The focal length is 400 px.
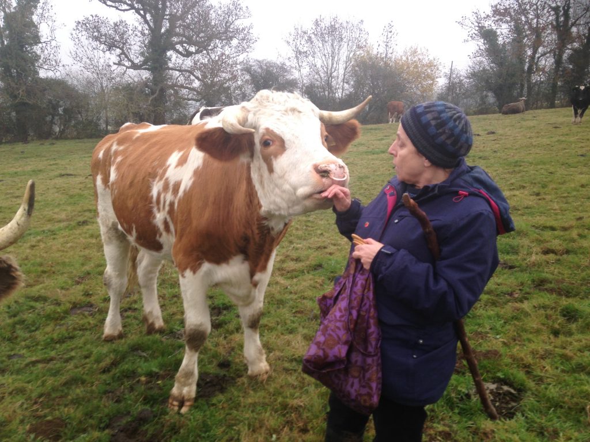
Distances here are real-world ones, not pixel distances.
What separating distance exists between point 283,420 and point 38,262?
4743 mm

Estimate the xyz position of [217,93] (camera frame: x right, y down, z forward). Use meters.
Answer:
(-4.24, -6.98, 22.02)

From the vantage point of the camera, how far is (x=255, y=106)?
2695 mm

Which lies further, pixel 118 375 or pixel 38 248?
pixel 38 248

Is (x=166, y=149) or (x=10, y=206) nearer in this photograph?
(x=166, y=149)

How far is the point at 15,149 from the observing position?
70.1 ft

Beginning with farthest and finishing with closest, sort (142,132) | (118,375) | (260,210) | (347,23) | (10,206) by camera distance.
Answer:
(347,23)
(10,206)
(142,132)
(118,375)
(260,210)

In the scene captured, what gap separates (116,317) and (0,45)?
30.5 m

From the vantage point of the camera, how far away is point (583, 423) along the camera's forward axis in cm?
265

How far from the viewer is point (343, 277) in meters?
2.00

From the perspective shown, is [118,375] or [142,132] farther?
[142,132]

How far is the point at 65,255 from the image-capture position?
6148 millimetres

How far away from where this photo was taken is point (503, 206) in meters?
1.70

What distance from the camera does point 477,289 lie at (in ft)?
5.30

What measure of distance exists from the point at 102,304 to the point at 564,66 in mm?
29066

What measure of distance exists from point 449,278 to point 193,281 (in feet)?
6.29

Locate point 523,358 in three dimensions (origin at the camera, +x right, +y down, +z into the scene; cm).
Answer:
(185, 112, 326)

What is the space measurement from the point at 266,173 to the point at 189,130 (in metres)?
1.41

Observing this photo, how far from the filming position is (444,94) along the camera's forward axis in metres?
29.4

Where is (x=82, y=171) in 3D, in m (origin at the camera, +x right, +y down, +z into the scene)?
(-7.28, -1.68, 13.77)

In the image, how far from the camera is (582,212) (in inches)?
250

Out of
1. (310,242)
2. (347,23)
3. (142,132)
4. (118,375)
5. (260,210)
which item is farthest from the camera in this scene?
(347,23)

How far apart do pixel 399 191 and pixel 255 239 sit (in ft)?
3.92
